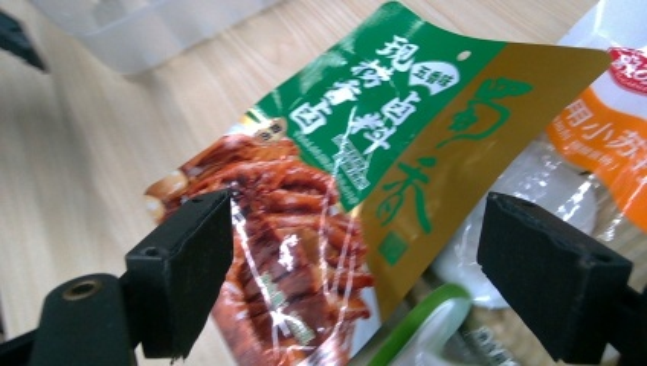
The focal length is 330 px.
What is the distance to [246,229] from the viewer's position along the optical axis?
0.19 m

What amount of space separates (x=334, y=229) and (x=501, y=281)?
0.11 metres

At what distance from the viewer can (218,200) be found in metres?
0.09

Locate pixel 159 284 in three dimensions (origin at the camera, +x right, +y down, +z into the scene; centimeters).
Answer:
(-3.0, 1.9, 6.1)

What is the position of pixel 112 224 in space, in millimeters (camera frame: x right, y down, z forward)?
(-141, 28, 220)

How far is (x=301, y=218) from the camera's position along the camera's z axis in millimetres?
191

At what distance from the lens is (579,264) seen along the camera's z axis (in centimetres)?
6.3

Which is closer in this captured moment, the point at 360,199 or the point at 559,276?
the point at 559,276

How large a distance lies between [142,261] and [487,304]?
14.0cm

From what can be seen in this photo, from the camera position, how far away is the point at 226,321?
0.18 meters

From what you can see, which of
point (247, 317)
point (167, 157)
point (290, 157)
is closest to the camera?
point (247, 317)

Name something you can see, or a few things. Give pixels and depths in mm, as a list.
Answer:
- pouch [366,153]: 205 mm

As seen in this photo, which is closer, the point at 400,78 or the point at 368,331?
the point at 368,331

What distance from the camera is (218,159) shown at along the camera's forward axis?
0.724ft

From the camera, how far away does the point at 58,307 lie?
2.11 inches

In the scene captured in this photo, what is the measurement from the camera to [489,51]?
19.1 cm

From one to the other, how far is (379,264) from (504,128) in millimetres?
90

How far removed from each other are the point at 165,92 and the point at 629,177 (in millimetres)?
301
